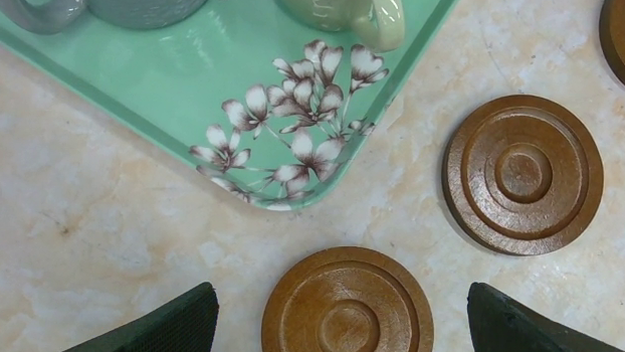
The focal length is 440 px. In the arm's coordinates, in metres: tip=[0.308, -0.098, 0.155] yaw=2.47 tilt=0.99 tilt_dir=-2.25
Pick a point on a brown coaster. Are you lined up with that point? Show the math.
Brown coaster: at (348, 316)
Going straight down, the gripper lands at: (336, 294)
Offset right in the picture ≈ 0.008 m
Offset up in the picture ≈ -0.014 m
Picture right, in the arm's axes = (cos(yaw), sin(yaw)) = (cos(2.47), sin(2.47)) = (-0.783, 0.622)
Picture up, in the arm's axes = (-sin(yaw), cos(yaw)) = (-0.622, -0.783)
Move = offset right · picture right + offset up · picture up = 0.008 · (-0.783, 0.622) + (-0.014) · (-0.622, -0.783) = (0.002, 0.016) m
Goal = tip + move = (0.308, -0.098) + (0.002, 0.016) = (0.310, -0.082) m
Length of the move = √(0.002² + 0.016²) = 0.016 m
Lined up (within 0.02 m)? 0.016 < 0.02, so yes
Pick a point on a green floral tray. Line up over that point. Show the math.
Green floral tray: at (258, 95)
Going straight down, the gripper lands at: (336, 294)
Offset right in the picture ≈ -0.053 m
Offset up in the picture ≈ 0.131 m
Picture right, in the arm's axes = (cos(yaw), sin(yaw)) = (cos(2.47), sin(2.47)) = (-0.783, 0.622)
Picture up, in the arm's axes = (-sin(yaw), cos(yaw)) = (-0.622, -0.783)
Move = offset right · picture right + offset up · picture up = -0.053 · (-0.783, 0.622) + 0.131 · (-0.622, -0.783) = (-0.040, -0.136) m
Goal = tip + move = (0.308, -0.098) + (-0.040, -0.136) = (0.268, -0.234) m
Length of the move = √((-0.040)² + (-0.136)²) = 0.142 m
Lined up already (within 0.02 m)? 0.142 ≥ 0.02, so no
